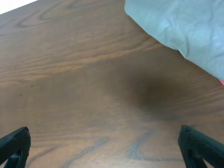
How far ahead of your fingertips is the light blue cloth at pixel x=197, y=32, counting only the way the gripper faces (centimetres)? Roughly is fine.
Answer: 24
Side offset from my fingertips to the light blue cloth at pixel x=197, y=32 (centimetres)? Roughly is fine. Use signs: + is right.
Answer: 19
